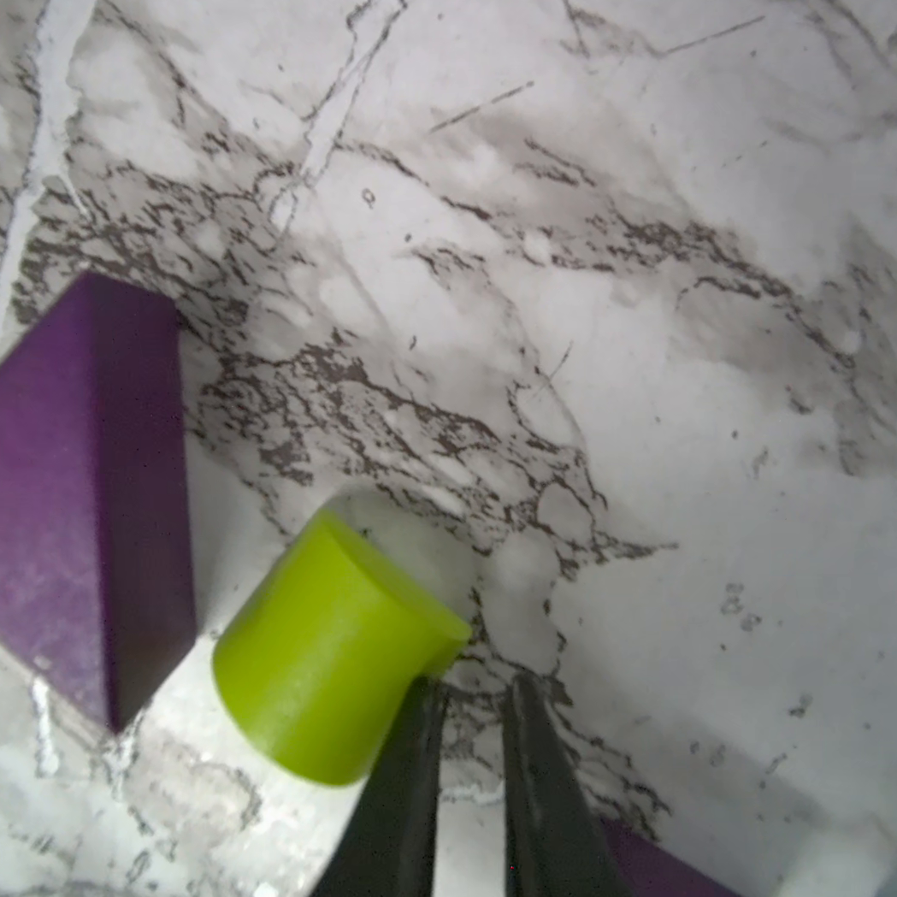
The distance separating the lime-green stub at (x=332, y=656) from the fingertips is 2.7 cm.
